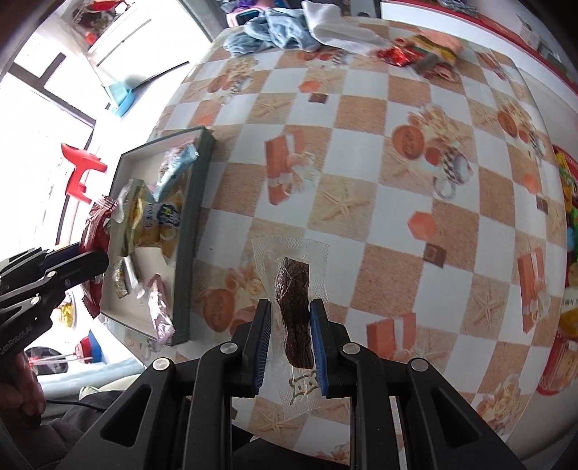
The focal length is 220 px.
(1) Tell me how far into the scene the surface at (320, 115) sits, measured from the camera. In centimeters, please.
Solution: 26.1
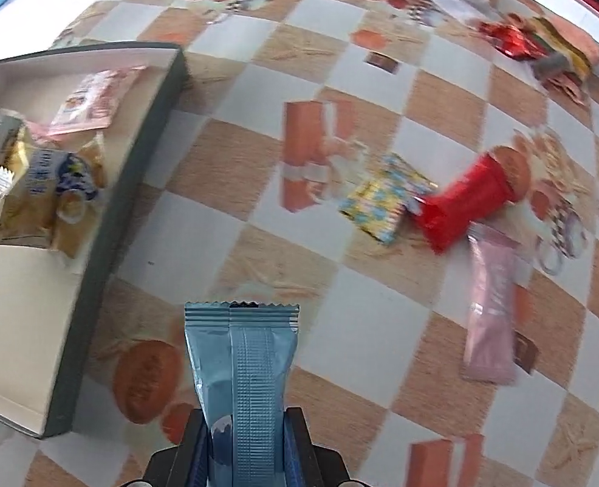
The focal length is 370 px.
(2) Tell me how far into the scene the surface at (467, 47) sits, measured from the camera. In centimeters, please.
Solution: 30.8
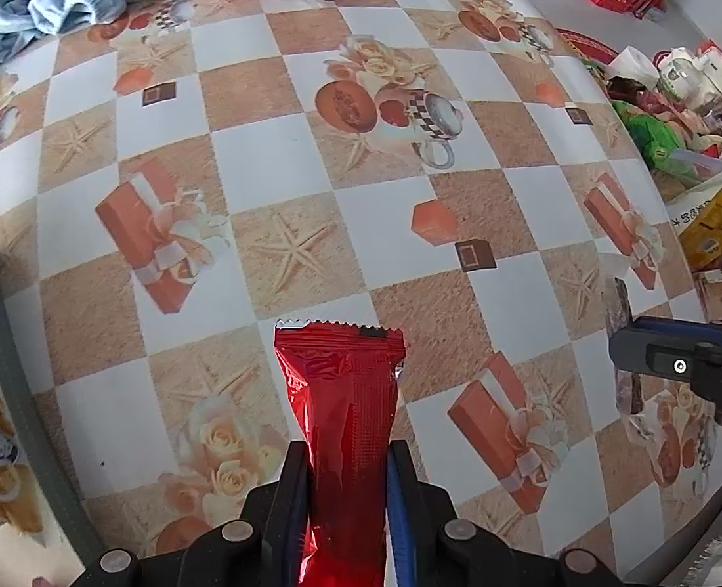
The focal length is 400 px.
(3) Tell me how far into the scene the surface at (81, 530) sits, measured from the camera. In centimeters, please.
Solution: 14.0
